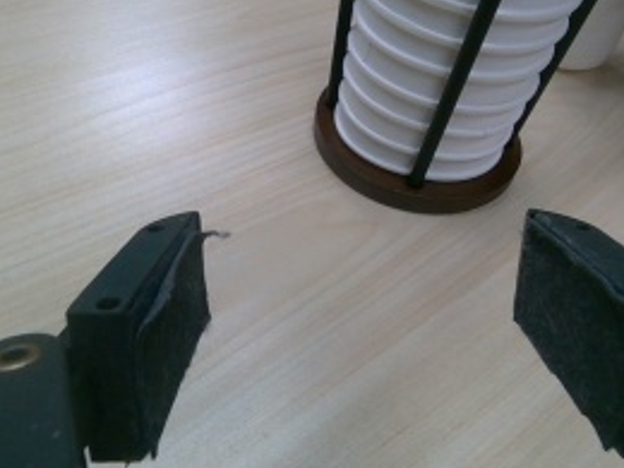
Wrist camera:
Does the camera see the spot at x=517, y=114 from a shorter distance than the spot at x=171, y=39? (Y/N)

Y

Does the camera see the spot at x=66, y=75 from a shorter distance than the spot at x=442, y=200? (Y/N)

N

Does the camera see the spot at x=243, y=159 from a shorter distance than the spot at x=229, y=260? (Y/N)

N

